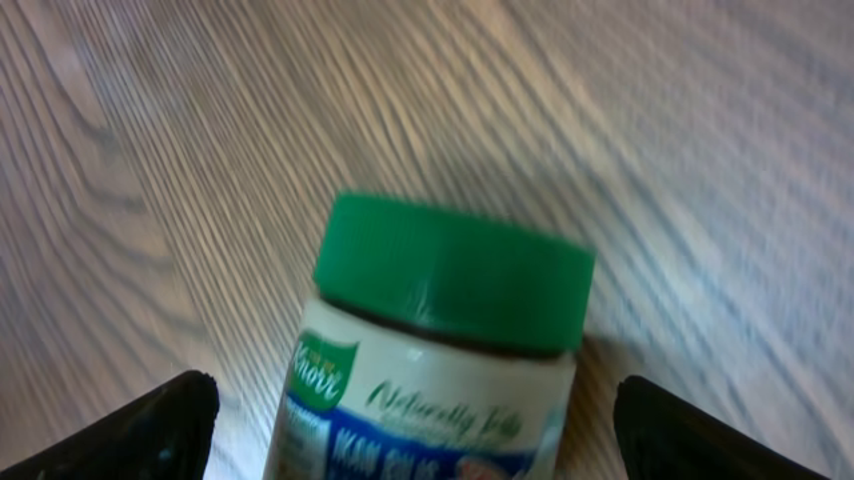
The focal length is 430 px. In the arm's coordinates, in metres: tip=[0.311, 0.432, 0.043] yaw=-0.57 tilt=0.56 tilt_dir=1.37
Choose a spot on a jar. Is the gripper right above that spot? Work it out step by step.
Jar: pixel (447, 335)
Going straight down, the gripper lands at: (422, 397)
Error right in the picture ≈ 0.008 m
Error up in the picture ≈ 0.016 m
Picture right, in the arm's axes = (cos(yaw), sin(yaw)) = (cos(-0.57), sin(-0.57)) = (0.842, -0.540)
Picture up, in the arm's axes = (-sin(yaw), cos(yaw)) = (0.540, 0.842)
Move = error right × picture right + error up × picture up = 0.008 × (0.842, -0.540) + 0.016 × (0.540, 0.842) = (0.015, 0.009) m
New position = tip + move = (0.311, 0.432) + (0.015, 0.009) = (0.326, 0.441) m
Length of the move = √(0.015² + 0.009²) = 0.017 m
Lined up (within 0.02 m)? 0.017 < 0.02, so yes
